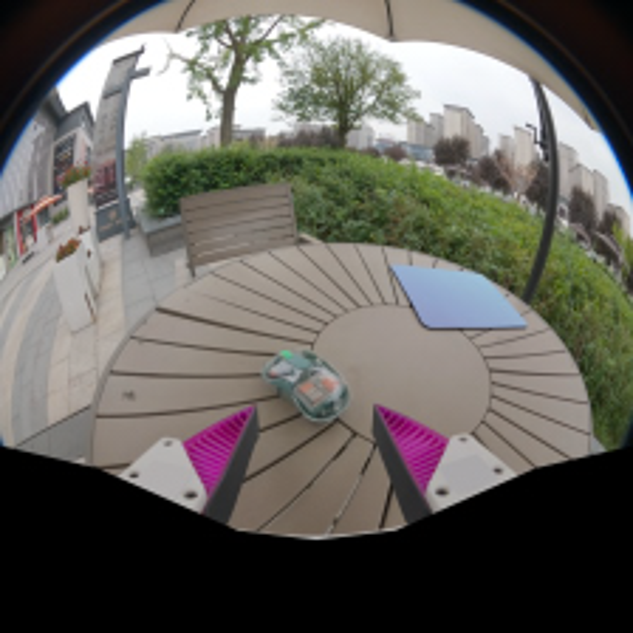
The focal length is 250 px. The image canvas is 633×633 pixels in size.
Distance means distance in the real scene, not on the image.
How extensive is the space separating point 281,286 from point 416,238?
5.235 ft

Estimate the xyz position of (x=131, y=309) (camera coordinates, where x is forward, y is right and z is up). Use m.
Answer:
(1.578, -1.498, 0.050)

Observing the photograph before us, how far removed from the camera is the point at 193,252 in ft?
2.770

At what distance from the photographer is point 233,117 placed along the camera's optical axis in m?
3.156

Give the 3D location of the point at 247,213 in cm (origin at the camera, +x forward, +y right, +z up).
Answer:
(91.4, -28.2, 41.4)

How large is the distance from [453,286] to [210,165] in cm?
318.2

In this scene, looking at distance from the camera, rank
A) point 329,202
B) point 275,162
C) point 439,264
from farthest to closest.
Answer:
point 275,162 > point 329,202 > point 439,264

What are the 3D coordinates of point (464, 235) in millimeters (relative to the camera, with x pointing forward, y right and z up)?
(1405, 1008, 544)

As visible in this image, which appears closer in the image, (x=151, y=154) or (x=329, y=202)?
(x=329, y=202)

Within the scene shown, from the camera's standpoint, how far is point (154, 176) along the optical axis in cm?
213.0

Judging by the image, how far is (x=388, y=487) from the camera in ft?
0.540

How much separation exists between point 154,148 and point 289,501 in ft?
17.857

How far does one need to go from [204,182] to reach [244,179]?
571 millimetres

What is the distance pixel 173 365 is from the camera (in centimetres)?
26.3

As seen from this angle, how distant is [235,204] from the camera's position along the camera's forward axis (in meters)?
0.885

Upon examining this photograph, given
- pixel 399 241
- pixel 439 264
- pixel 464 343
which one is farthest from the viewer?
pixel 399 241

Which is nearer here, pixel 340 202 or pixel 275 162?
pixel 340 202

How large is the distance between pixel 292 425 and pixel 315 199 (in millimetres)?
2318

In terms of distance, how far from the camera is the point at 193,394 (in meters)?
0.235

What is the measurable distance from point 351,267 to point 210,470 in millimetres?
465

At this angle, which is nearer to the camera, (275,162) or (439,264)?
(439,264)

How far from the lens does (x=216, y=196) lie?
33.10 inches

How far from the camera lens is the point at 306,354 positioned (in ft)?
0.850
